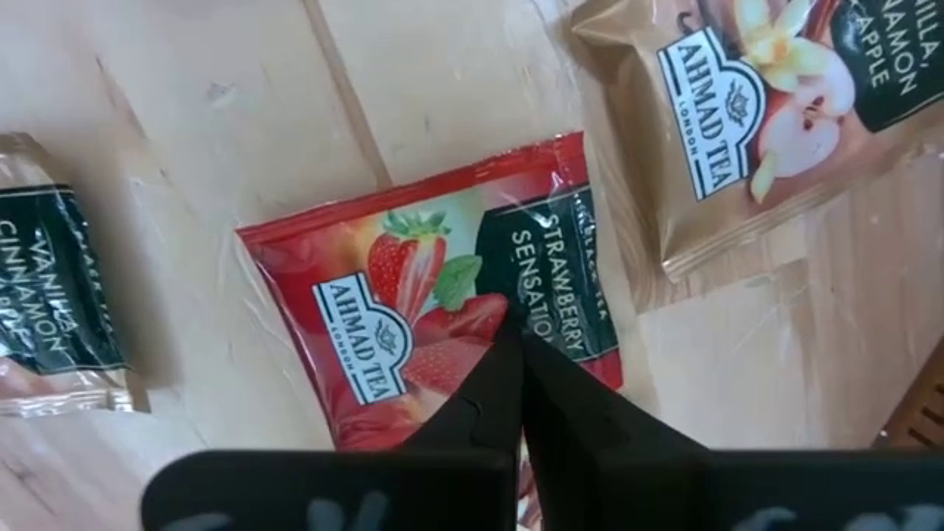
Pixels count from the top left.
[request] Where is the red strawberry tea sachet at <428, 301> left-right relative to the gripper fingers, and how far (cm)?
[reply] Left: 2.0 cm.
